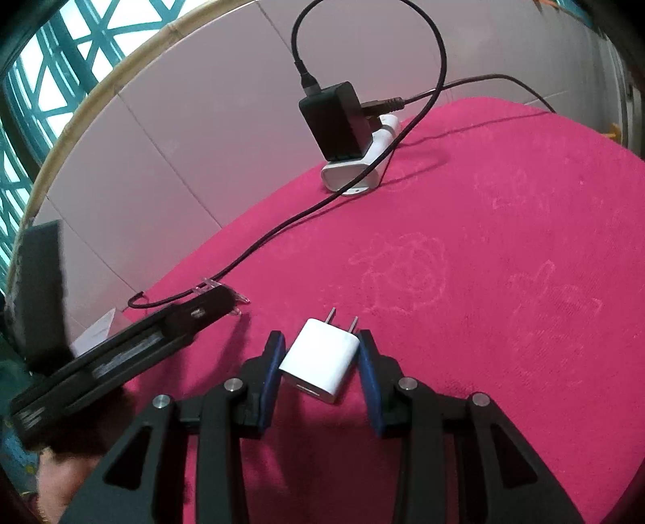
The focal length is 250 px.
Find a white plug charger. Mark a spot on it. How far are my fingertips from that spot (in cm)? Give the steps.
Where the fingertips would meet: pixel (321, 341), depth ≈ 12.9 cm
White plug charger: pixel (319, 359), depth ≈ 9.8 cm
Forward = object depth − fingertip depth = 9.8 − 12.9 = -3.1 cm
Right of the fingertips ≈ -0.1 cm
Down from the fingertips ≈ -0.1 cm
Total distance = √(forward² + right² + down²) = √((-3.1)² + (-0.1)² + (-0.1)²) = 3.1 cm
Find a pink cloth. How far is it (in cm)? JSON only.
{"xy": [491, 264], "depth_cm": 11.5}
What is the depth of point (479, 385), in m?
0.084
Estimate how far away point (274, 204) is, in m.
0.282
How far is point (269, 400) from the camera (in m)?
0.080
